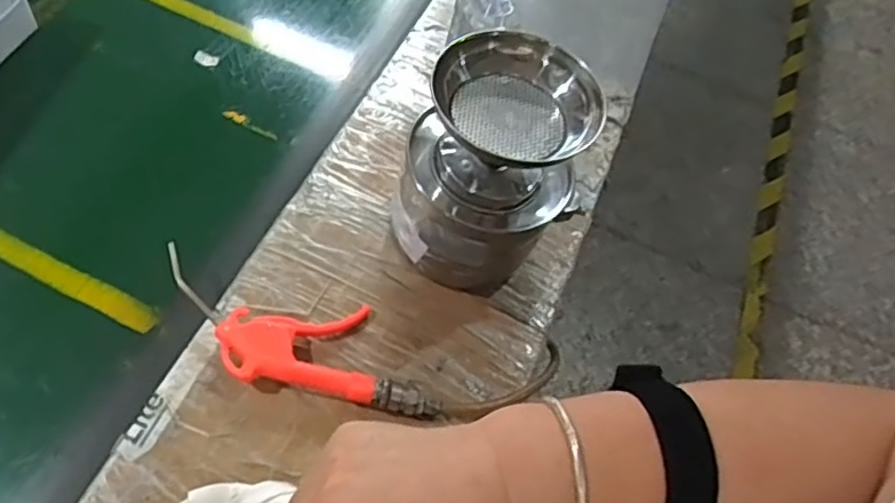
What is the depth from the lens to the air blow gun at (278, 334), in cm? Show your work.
Edges: (167, 249), (370, 316)
Physical span across the view ≈ 17.7 cm
Apparent span = √((370 - 167)² + (316 - 249)²) = 214 px
Focal length ≈ 670 px
Distance from the camera = focal length × physical span / apparent span = 670 × 17.7 / 214 = 55.4 cm
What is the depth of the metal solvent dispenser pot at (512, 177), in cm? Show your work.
Edges: (531, 33), (464, 290)
Physical span across the view ≈ 21.8 cm
Apparent span = √((531 - 464)² + (290 - 33)²) = 266 px
Distance from the camera = focal length × physical span / apparent span = 670 × 21.8 / 266 = 54.9 cm
